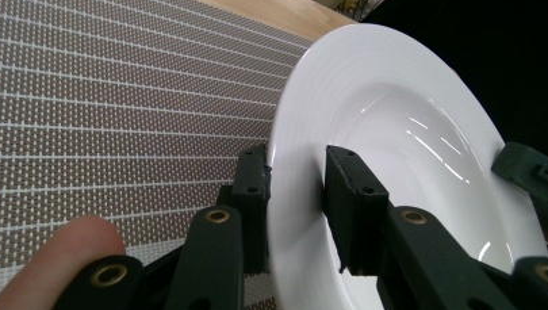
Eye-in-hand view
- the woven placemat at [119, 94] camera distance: 137 millimetres
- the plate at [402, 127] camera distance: 186 millimetres
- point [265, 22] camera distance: 233 millimetres
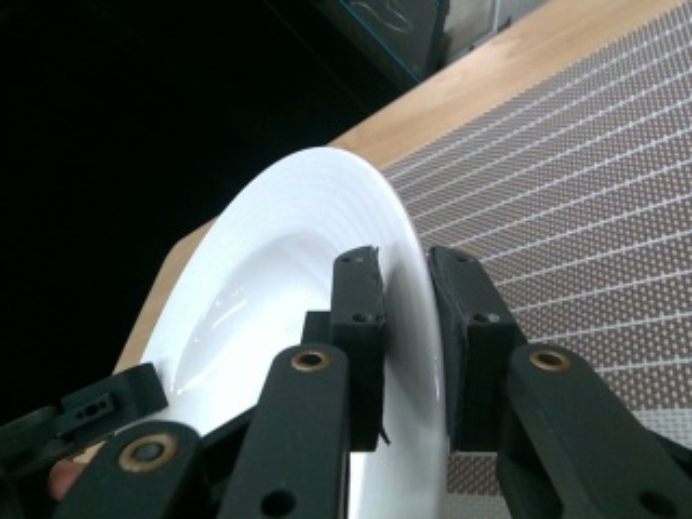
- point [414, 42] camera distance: 1563 millimetres
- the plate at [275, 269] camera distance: 204 millimetres
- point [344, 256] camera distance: 104 millimetres
